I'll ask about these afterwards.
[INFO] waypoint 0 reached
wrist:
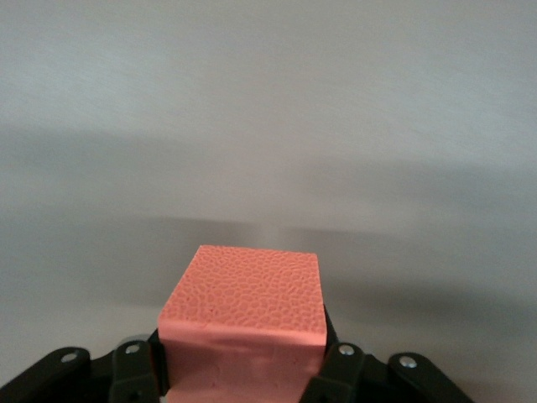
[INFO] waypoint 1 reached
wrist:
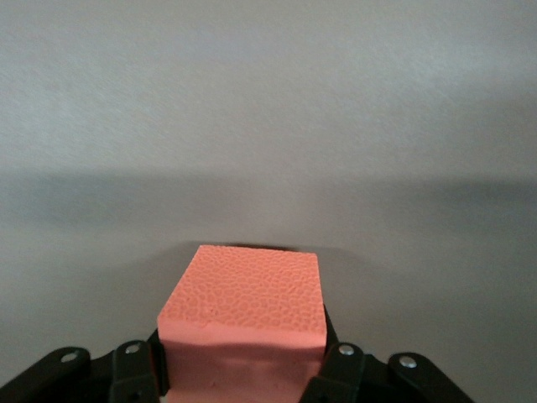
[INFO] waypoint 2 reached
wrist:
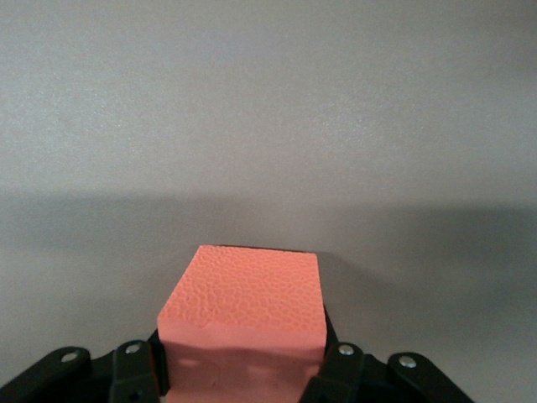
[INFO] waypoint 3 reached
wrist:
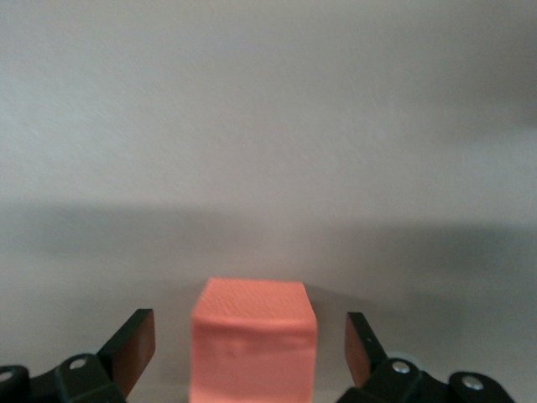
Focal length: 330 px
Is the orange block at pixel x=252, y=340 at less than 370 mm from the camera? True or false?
True.
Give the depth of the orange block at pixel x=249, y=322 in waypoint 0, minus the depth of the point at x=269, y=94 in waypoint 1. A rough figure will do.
-62 mm.
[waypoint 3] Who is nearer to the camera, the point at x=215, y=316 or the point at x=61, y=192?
The point at x=215, y=316.
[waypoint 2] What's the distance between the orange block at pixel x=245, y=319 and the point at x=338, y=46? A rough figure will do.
Roughly 137 mm.
